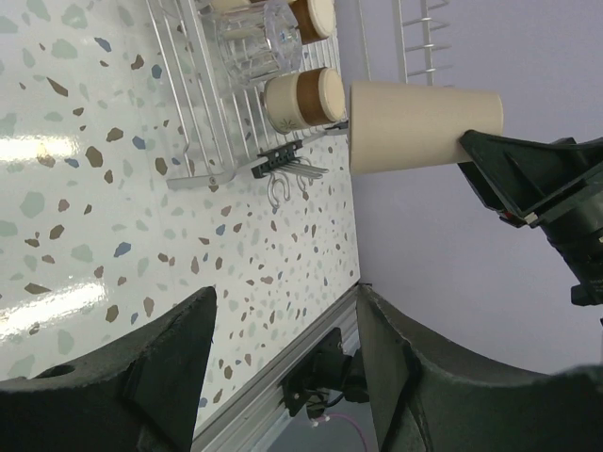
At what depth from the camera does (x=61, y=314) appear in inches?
12.03

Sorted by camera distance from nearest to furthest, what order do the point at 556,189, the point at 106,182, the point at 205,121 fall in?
the point at 556,189 < the point at 106,182 < the point at 205,121

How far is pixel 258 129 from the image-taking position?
53.0cm

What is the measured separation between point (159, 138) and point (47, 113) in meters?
0.108

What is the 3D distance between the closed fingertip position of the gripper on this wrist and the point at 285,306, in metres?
0.460

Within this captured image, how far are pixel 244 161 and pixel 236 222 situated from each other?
8.6 centimetres

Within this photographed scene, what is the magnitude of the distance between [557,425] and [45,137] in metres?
0.363

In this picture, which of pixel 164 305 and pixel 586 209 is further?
pixel 164 305

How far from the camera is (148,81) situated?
376 millimetres

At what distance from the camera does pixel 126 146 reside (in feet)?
1.168

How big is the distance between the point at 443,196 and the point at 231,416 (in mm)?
577

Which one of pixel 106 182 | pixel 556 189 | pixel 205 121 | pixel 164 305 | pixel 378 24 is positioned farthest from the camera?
pixel 378 24

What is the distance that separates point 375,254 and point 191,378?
79.1cm

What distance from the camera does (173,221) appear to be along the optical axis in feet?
1.328

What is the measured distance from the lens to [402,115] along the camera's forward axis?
0.993ft

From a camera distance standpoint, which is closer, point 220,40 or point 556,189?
point 556,189

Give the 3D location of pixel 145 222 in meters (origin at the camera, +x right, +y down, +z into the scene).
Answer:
(-0.166, -0.006, 0.374)

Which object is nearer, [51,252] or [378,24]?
[51,252]

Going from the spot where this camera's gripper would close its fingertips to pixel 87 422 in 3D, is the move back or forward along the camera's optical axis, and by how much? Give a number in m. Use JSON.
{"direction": "back", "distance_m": 0.090}

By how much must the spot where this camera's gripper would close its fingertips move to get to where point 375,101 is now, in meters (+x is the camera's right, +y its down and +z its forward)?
(0.065, -0.130, 0.155)

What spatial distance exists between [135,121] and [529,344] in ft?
2.667

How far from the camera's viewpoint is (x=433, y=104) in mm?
305

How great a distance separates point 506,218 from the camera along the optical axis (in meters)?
0.347

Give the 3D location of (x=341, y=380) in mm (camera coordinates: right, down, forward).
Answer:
(57, 253, 610)

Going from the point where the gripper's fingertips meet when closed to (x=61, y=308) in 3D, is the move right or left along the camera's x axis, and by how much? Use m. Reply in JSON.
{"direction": "left", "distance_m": 0.199}

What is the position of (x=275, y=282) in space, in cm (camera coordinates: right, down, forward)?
(-5.0, 8.2, 57.2)

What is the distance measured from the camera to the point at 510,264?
0.733 meters
